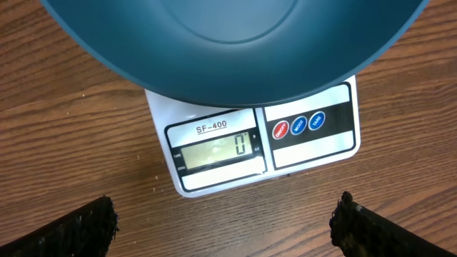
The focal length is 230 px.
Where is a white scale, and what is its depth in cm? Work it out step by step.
Location: (232, 147)
Opposite edges: (161, 144), (359, 130)
Apparent size = sqrt((359 - 161)^2 + (144 - 130)^2) = 198 px
Actual size ≈ 15.4 cm
Depth = focal length * actual size / apparent size = 230 * 15.4 / 198 = 17.9 cm
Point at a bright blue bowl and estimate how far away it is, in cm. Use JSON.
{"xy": [218, 53], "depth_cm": 14.6}
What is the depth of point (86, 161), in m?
0.190
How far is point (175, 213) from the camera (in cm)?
20.1
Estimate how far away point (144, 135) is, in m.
0.190
